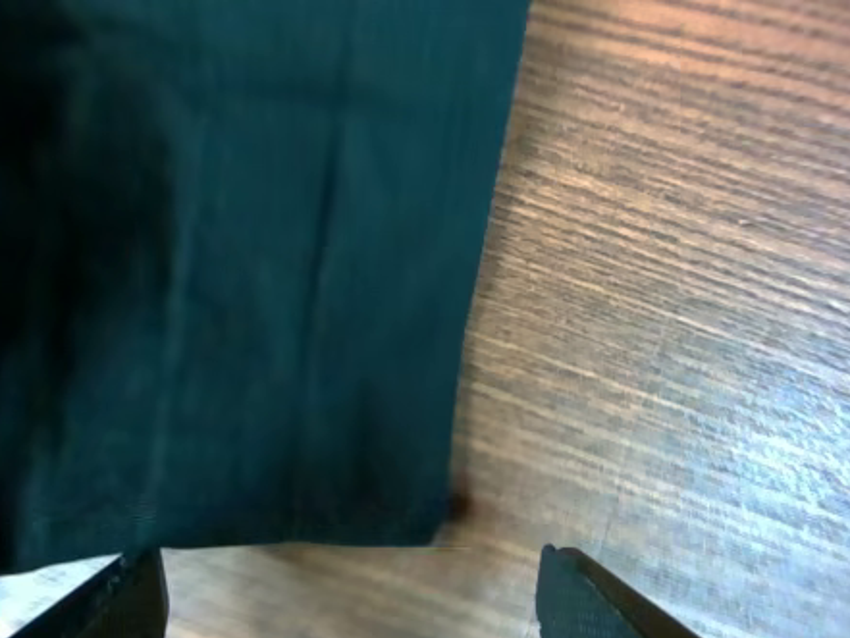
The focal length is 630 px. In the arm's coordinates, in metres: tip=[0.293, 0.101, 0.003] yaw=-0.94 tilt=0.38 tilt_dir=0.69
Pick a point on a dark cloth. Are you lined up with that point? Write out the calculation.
Dark cloth: pixel (122, 205)
Where the gripper would land: (367, 540)
Offset right in the picture ~ -0.044 m
Offset up in the picture ~ 0.059 m
Picture right, in the arm's axes = (cos(yaw), sin(yaw)) = (cos(-0.94), sin(-0.94)) = (0.590, -0.808)
Picture up, in the arm's axes = (-sin(yaw), cos(yaw)) = (0.808, 0.590)
Move = offset right * picture right + offset up * picture up = -0.044 * (0.590, -0.808) + 0.059 * (0.808, 0.590) = (0.022, 0.070) m
Target = tip + move = (0.293, 0.101) + (0.022, 0.070) = (0.315, 0.171) m
Distance to move = sqrt(0.022**2 + 0.070**2) = 0.073 m
Lined up (within 0.02 m)? 0.073 >= 0.02, so no
